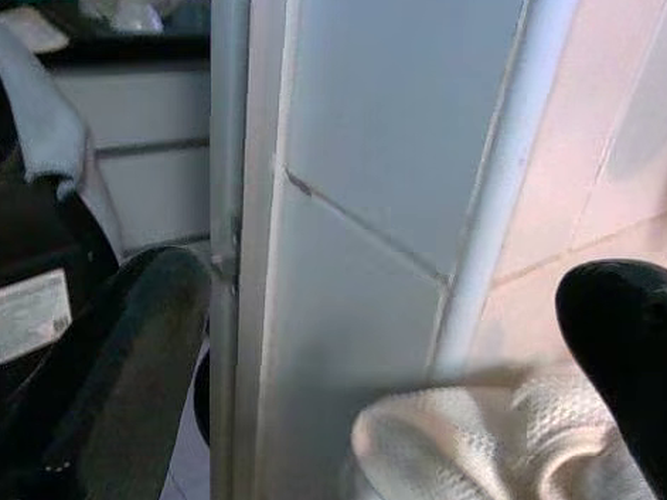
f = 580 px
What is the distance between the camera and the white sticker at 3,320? About 33.1 cm.
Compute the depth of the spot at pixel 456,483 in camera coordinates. About 17.5 cm.
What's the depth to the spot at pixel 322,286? About 31.6 cm.
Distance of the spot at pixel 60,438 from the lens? About 5.7 cm.
